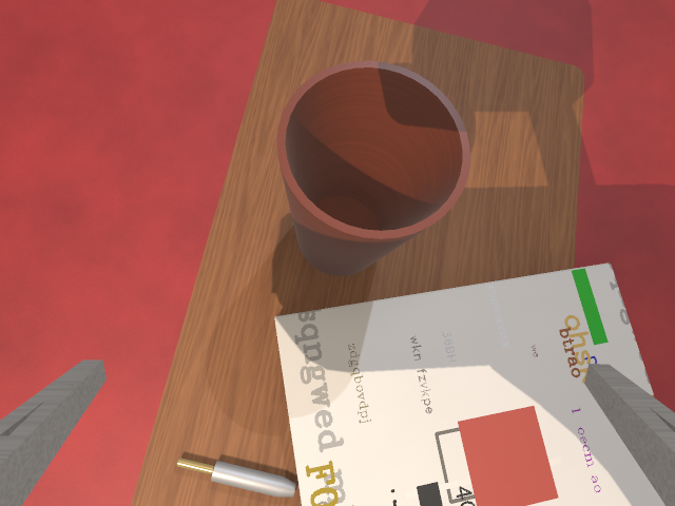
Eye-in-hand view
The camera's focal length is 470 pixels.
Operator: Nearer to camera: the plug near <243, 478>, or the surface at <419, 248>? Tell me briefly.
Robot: The plug near <243, 478> is nearer.
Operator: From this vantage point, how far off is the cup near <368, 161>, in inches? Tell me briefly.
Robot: Roughly 9.3 inches.
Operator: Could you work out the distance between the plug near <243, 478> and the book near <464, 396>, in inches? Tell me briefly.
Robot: It comes to 4.6 inches.
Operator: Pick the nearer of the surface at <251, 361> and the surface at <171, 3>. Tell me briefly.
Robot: Looks like the surface at <251, 361>.
